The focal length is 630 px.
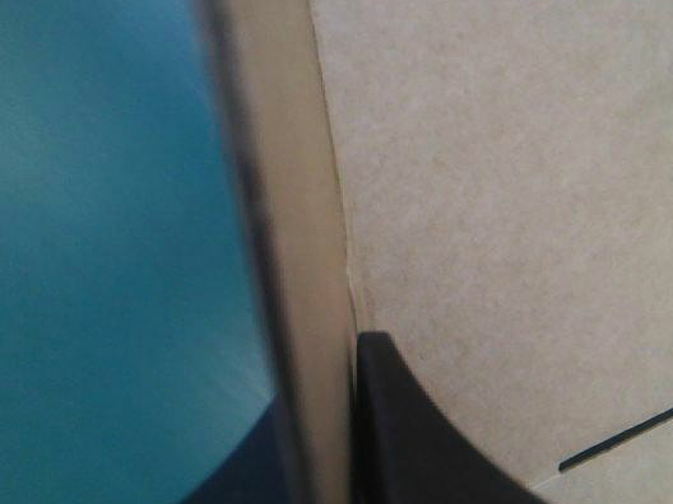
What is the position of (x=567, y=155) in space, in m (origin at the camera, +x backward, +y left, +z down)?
(-0.234, -0.086, -0.036)

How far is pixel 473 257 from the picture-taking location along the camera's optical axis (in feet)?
0.811

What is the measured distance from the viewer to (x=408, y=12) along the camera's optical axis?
0.229m

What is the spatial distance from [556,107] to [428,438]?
182 mm

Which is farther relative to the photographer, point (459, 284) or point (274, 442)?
point (459, 284)

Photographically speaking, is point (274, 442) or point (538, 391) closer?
point (274, 442)

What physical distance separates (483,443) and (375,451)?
0.192 m

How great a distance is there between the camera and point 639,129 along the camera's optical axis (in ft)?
0.750

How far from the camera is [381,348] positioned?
10.9cm

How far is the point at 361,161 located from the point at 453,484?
0.184 meters

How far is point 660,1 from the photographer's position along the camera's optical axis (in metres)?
0.219

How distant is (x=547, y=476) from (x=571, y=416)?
2.7cm

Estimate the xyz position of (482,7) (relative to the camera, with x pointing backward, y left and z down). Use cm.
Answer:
(-22.6, -5.3, -9.0)

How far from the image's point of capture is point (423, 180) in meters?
0.243

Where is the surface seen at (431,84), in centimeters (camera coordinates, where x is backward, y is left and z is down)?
(-23.4, -3.6, -6.3)

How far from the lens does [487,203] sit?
0.793ft

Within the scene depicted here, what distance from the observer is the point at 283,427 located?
86 mm

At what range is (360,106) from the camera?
0.786ft

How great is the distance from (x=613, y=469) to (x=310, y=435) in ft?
0.708
